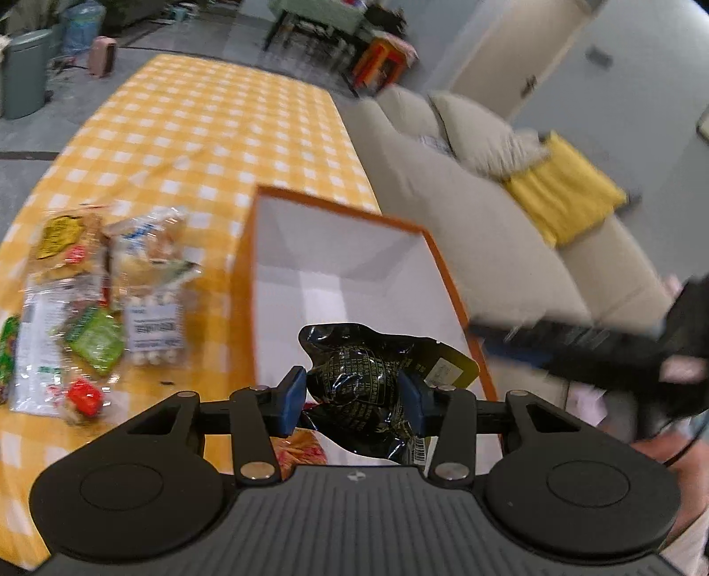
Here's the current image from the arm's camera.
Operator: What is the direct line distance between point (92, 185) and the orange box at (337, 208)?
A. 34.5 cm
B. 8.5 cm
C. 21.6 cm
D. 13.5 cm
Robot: A. 34.5 cm
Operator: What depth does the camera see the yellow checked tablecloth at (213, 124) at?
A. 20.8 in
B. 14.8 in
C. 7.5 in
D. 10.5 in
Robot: A. 20.8 in
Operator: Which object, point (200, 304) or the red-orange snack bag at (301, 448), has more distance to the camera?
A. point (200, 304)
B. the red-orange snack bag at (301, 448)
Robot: A. point (200, 304)
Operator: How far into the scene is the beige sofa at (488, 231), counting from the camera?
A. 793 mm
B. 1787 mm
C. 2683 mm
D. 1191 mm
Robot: A. 793 mm
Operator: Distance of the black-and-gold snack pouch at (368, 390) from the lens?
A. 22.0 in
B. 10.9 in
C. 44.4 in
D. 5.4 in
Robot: D. 5.4 in
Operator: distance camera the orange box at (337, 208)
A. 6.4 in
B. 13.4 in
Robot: B. 13.4 in
